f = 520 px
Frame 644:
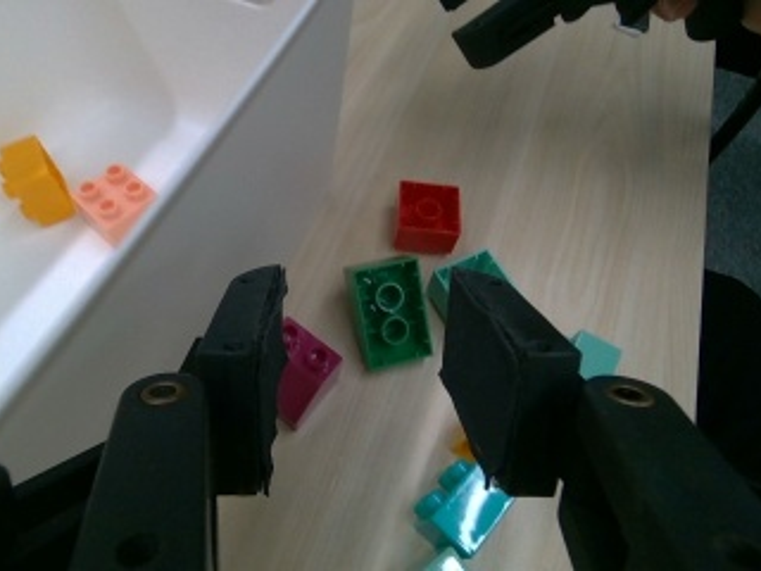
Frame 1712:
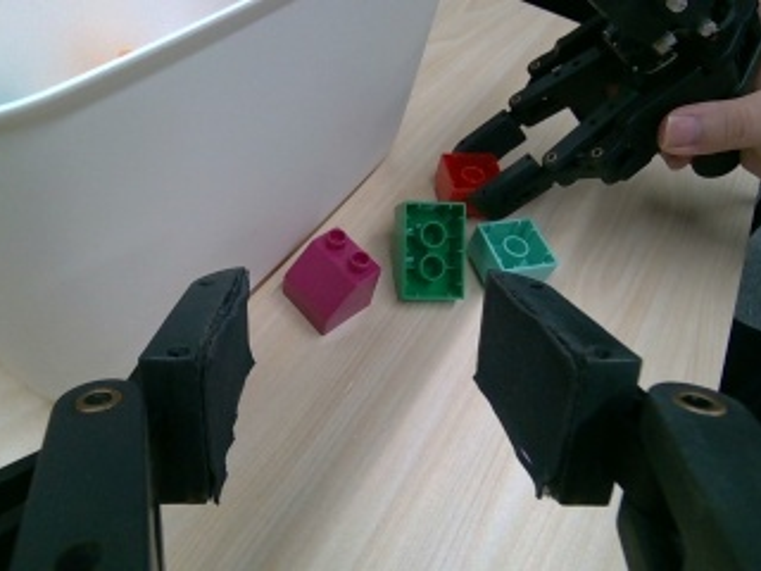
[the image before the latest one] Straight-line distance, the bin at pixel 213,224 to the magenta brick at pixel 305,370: 95 millimeters.
